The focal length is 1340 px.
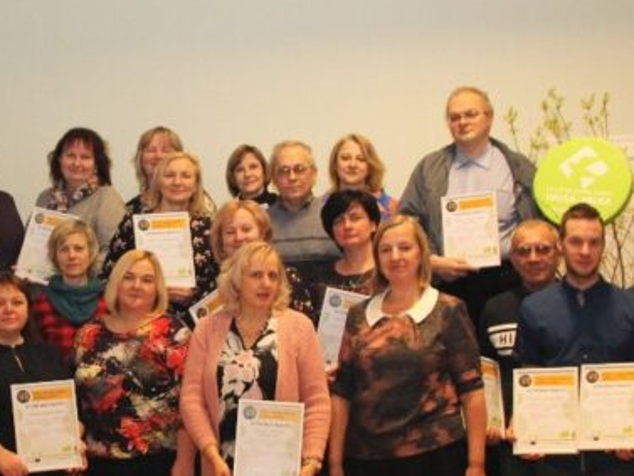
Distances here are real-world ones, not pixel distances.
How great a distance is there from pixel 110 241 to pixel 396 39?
2.17 metres

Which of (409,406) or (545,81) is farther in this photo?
(545,81)

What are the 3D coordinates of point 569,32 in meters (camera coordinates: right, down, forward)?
(1.20, -0.99, 6.80)

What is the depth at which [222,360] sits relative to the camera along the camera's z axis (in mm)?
4414

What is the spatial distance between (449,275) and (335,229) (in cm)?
54

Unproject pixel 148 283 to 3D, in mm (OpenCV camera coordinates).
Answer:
(-568, 154, 4507)

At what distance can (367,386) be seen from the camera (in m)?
4.45

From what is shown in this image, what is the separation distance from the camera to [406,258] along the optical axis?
444cm

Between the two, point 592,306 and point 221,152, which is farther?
point 221,152

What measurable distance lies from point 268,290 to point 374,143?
2500 millimetres

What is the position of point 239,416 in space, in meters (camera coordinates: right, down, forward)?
(-0.25, 0.57, 4.26)

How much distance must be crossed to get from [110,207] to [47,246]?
0.53m

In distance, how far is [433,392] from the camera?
14.6 feet

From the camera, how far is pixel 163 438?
176 inches

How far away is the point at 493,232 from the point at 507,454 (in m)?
0.80

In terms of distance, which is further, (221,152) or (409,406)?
(221,152)

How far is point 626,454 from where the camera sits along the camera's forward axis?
452 cm

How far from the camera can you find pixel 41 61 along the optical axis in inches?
267

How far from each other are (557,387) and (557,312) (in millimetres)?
279

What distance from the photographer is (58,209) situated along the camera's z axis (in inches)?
218

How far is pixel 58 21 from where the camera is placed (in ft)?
22.2
